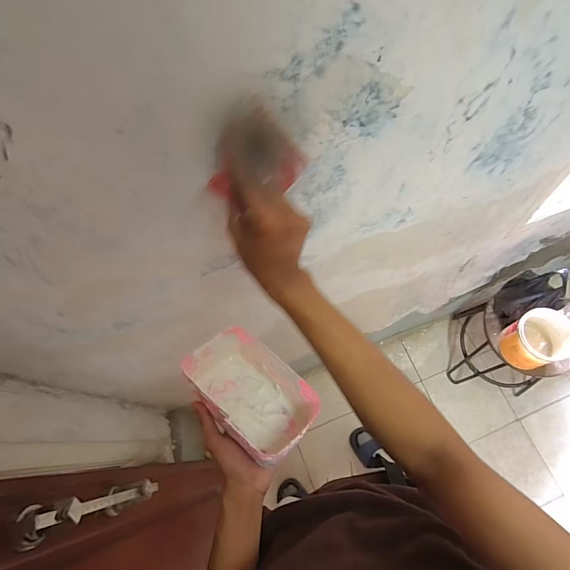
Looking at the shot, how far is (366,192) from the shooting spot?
568mm

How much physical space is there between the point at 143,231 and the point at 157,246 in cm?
3.8

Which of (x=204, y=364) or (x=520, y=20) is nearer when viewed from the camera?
(x=520, y=20)

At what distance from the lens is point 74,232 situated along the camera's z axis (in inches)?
18.19

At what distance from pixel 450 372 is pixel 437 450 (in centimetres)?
130.8

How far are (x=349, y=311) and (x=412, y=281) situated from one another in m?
0.240

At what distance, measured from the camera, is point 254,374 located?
577mm

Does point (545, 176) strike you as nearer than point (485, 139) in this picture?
No

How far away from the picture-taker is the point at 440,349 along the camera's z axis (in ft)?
5.220

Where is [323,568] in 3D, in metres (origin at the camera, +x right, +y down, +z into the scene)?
(0.037, 0.267, 0.332)

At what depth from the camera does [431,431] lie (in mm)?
353

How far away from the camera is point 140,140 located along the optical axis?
14.80 inches

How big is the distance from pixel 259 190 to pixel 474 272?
1.038 m

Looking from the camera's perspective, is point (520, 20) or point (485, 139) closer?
point (520, 20)

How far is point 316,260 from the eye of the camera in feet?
2.282

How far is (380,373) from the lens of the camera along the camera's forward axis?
0.376 meters

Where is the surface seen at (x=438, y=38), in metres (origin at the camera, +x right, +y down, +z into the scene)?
(0.164, -0.261, 0.368)

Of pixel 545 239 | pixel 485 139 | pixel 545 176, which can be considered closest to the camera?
pixel 485 139

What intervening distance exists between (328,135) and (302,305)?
214mm

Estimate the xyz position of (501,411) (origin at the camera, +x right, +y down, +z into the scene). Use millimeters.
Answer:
(916, 534, 1422)

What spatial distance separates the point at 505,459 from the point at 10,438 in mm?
1482

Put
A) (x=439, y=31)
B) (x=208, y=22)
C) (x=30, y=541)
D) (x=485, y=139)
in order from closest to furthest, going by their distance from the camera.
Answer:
(x=208, y=22) → (x=439, y=31) → (x=30, y=541) → (x=485, y=139)

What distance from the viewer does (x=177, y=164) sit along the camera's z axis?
0.412 metres
